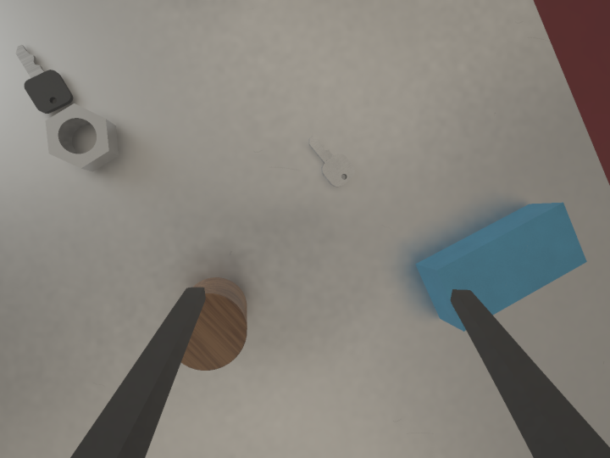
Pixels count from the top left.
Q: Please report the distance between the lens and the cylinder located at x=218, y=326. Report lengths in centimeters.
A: 19.4
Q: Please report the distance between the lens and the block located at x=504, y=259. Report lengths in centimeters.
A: 24.2
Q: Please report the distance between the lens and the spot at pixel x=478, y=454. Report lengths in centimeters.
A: 27.8
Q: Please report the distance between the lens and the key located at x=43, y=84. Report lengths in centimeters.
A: 22.1
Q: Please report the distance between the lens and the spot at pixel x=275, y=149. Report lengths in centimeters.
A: 24.7
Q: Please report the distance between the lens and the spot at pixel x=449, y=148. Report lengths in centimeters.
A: 26.6
